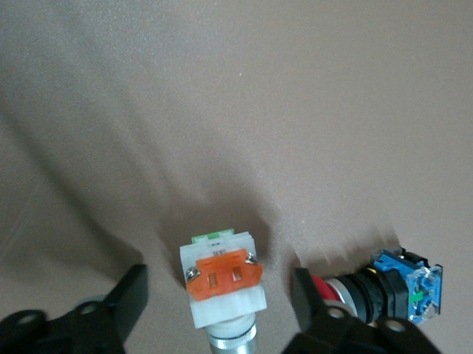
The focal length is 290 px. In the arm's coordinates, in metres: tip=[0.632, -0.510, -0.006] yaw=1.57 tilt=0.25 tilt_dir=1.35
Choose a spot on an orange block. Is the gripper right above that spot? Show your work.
Orange block: at (222, 283)
Spot straight below the gripper: (220, 288)
Offset right in the picture ≈ -0.004 m
Offset up in the picture ≈ 0.019 m
Picture right, in the arm's axes = (cos(yaw), sin(yaw)) = (cos(1.57), sin(1.57)) = (0.001, 1.000)
Picture up, in the arm's axes = (-sin(yaw), cos(yaw)) = (-1.000, 0.001)
Move = offset right * picture right + offset up * picture up = -0.004 * (0.001, 1.000) + 0.019 * (-1.000, 0.001) = (-0.019, -0.004) m
New position = tip + move = (0.632, -0.510) + (-0.019, -0.004) = (0.613, -0.514) m
Distance to move = sqrt((-0.019)^2 + (-0.004)^2) = 0.019 m
Lined up (within 0.02 m)? 0.019 < 0.02, so yes
